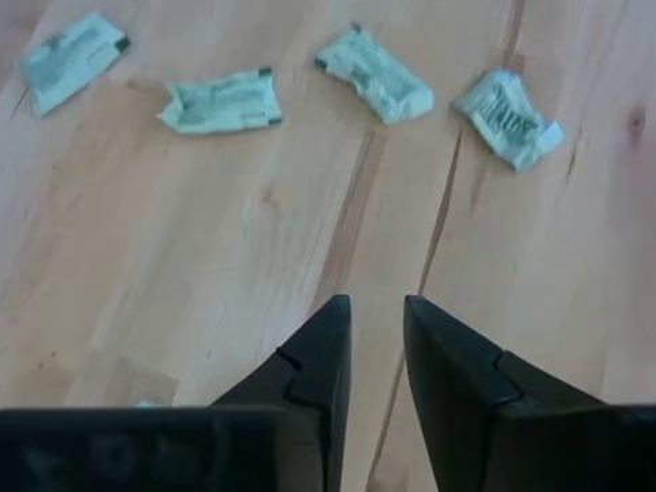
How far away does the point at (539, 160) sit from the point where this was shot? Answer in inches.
Approx. 8.2 inches
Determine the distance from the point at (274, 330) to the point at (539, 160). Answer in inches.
Approx. 5.8 inches
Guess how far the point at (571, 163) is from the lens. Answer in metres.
Approx. 0.208 metres
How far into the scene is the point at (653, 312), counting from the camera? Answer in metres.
Approx. 0.192 metres
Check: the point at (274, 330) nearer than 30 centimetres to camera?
Yes
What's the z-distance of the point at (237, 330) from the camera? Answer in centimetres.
Approx. 19.4 centimetres
